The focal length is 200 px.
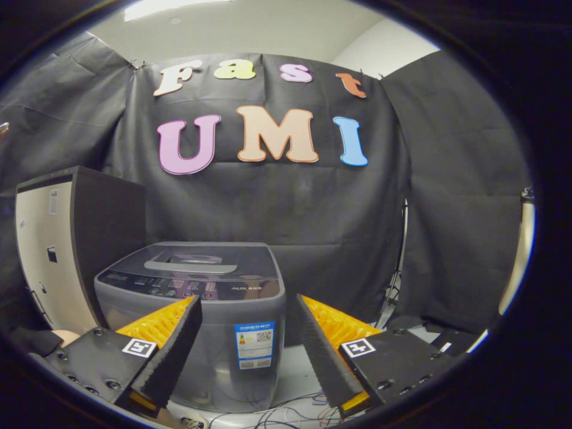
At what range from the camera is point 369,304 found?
913mm

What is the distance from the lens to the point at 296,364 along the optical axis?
0.358 meters

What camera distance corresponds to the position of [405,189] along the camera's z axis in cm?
90.9

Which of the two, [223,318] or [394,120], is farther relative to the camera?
[394,120]

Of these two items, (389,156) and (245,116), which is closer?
(245,116)

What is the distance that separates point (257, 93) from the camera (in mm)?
755

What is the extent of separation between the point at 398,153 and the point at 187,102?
1110 mm

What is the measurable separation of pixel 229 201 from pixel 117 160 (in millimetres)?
614

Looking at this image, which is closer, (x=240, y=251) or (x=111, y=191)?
(x=111, y=191)

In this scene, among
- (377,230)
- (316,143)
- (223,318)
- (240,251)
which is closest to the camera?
(223,318)

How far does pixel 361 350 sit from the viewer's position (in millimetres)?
65

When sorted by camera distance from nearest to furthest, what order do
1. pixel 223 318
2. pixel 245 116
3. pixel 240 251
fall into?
1. pixel 223 318
2. pixel 240 251
3. pixel 245 116

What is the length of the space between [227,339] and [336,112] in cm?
105.3

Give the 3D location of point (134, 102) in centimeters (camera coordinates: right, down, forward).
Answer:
(-75.2, -71.5, 62.6)

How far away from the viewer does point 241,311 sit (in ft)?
0.813

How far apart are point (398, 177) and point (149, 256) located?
1130 mm

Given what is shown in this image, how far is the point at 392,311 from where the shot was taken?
1.055 meters

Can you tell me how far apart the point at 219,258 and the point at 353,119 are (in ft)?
3.091

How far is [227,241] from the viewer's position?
74.9cm

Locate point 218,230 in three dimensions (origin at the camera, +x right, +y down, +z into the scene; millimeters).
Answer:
(-266, 72, 743)

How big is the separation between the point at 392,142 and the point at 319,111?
43.4 centimetres

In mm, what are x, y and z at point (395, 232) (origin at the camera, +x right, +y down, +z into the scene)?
(585, 96, 911)

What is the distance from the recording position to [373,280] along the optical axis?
90.7 cm
